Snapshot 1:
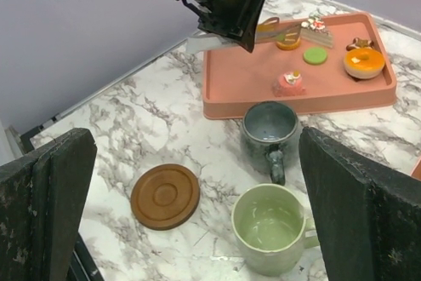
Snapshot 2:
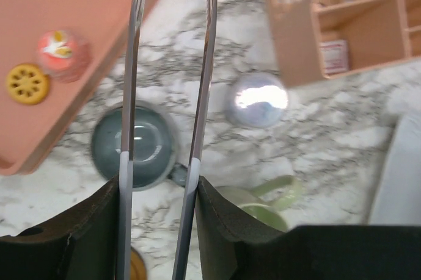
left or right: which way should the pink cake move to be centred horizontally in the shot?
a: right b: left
a
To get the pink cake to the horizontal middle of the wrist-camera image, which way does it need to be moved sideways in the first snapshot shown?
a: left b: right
a
